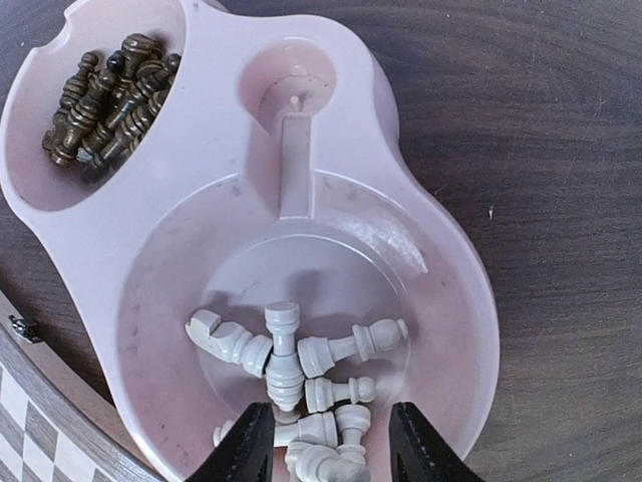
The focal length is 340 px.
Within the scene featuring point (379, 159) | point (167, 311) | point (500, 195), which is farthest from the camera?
point (500, 195)

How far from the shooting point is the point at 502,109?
14.5cm

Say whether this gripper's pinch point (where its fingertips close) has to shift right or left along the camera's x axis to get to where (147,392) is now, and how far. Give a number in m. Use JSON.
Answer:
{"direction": "left", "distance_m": 0.069}

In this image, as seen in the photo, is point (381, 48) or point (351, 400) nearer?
point (351, 400)

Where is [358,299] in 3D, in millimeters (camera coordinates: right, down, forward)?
(13, 24, 132)

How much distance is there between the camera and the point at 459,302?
95 millimetres

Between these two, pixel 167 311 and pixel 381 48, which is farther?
pixel 381 48

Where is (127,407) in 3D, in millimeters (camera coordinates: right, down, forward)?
(-72, 61, 99)

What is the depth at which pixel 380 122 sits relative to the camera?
0.099m

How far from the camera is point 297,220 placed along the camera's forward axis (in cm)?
13.0

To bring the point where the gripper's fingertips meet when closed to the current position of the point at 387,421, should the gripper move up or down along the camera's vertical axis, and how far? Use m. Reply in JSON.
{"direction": "down", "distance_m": 0.020}

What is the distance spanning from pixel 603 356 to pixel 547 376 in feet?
0.124

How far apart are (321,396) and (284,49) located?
0.415ft

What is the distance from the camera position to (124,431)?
0.137 m

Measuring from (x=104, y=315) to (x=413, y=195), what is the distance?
0.367 ft

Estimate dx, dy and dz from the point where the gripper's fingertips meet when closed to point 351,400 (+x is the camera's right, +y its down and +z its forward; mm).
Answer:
(8, 9, 30)

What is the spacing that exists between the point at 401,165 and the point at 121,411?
129 mm

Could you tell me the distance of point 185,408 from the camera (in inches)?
4.58

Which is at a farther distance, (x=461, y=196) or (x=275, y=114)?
(x=461, y=196)

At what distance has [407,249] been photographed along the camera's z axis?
0.353 ft

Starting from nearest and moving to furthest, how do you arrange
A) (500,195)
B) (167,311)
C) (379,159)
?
1. (379,159)
2. (167,311)
3. (500,195)

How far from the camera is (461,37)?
15.1 cm

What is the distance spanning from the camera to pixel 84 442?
12.6 cm

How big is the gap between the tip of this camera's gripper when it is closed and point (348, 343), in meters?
0.035

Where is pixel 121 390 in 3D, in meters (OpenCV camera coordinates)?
(-0.074, 0.055, 0.099)

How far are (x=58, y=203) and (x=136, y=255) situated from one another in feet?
0.233

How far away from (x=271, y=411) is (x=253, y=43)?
12.2 cm
